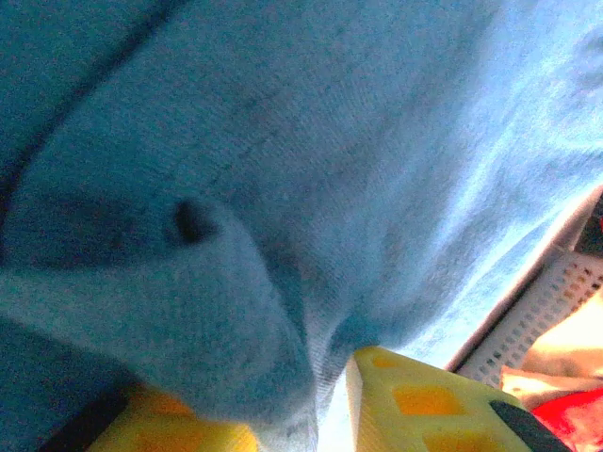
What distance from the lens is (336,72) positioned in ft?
0.26

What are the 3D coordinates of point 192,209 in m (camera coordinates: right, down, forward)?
(-0.020, -0.003, 0.067)

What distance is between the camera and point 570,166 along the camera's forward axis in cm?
17.4

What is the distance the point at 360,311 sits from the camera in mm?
105

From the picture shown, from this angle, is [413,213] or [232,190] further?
[413,213]

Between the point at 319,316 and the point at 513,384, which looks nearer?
the point at 319,316

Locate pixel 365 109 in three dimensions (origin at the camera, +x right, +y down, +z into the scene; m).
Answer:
(0.015, -0.027, 0.087)

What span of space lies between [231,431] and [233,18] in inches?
2.71

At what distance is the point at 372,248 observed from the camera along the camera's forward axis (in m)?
0.10

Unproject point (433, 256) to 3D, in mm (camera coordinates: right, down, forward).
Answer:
(46, 11, 128)

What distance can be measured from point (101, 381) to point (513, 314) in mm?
423

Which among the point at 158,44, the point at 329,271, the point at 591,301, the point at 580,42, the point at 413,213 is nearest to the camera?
the point at 158,44

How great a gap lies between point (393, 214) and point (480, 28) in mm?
57

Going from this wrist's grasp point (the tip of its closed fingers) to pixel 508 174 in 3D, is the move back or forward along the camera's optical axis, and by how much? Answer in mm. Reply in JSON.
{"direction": "forward", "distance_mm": 56}

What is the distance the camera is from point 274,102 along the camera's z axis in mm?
72

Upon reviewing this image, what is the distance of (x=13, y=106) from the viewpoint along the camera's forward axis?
0.05m

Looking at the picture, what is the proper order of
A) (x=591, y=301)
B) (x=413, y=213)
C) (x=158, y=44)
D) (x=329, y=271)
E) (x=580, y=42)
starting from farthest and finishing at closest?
1. (x=591, y=301)
2. (x=580, y=42)
3. (x=413, y=213)
4. (x=329, y=271)
5. (x=158, y=44)

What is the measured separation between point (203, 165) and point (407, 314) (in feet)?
0.29

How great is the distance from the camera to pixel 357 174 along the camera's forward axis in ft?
0.30

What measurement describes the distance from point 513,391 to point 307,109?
0.34m

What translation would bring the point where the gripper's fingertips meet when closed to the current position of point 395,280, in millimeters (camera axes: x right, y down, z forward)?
(28, -17, 21)

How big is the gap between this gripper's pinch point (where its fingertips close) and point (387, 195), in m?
0.05

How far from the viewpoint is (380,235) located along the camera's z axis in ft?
0.34

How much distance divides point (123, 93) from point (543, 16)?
0.13 m

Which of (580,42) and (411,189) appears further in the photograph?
(580,42)

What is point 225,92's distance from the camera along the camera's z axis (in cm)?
6.5

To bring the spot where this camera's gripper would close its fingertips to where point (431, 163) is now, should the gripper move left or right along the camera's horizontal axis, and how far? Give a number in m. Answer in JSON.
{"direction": "right", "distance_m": 0.039}
